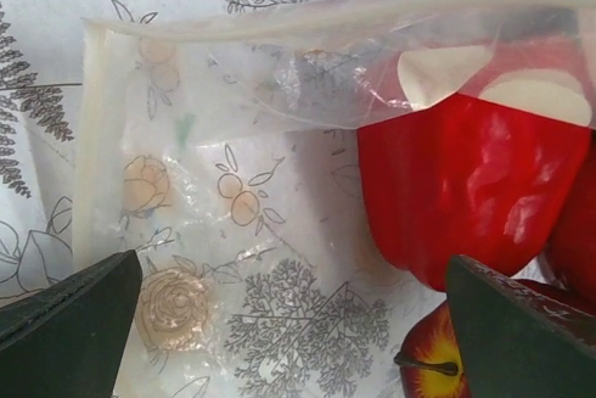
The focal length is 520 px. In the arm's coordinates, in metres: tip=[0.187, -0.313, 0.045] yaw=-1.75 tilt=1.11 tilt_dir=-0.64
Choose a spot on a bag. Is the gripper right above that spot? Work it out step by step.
Bag: at (220, 189)
Going straight down, the gripper lands at: (217, 261)
Error right in the picture ~ 0.002 m
Error up in the picture ~ 0.025 m
Picture right, in the arm's axes = (cos(yaw), sin(yaw)) = (cos(-1.75), sin(-1.75)) = (-0.178, -0.984)
Picture up, in the arm's axes = (-sin(yaw), cos(yaw)) = (0.984, -0.178)
Move = error right * picture right + error up * picture up = 0.002 * (-0.178, -0.984) + 0.025 * (0.984, -0.178) = (0.024, -0.006) m
Target = tip + move = (0.187, -0.313) + (0.024, -0.006) = (0.211, -0.319) m
Distance to move = sqrt(0.024**2 + (-0.006)**2) = 0.025 m
Lined up (within 0.02 m)? 0.025 >= 0.02, so no
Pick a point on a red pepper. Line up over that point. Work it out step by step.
Red pepper: at (467, 162)
Going straight down, the gripper lands at: (217, 261)
Error right in the picture ~ 0.050 m
Error up in the picture ~ 0.031 m
Picture right, in the arm's axes = (cos(yaw), sin(yaw)) = (cos(-1.75), sin(-1.75)) = (-0.178, -0.984)
Picture up, in the arm's axes = (-sin(yaw), cos(yaw)) = (0.984, -0.178)
Move = error right * picture right + error up * picture up = 0.050 * (-0.178, -0.984) + 0.031 * (0.984, -0.178) = (0.022, -0.055) m
Target = tip + move = (0.187, -0.313) + (0.022, -0.055) = (0.209, -0.368) m
Distance to move = sqrt(0.022**2 + (-0.055)**2) = 0.059 m
Lined up before moving (within 0.02 m)? 0.059 >= 0.02, so no
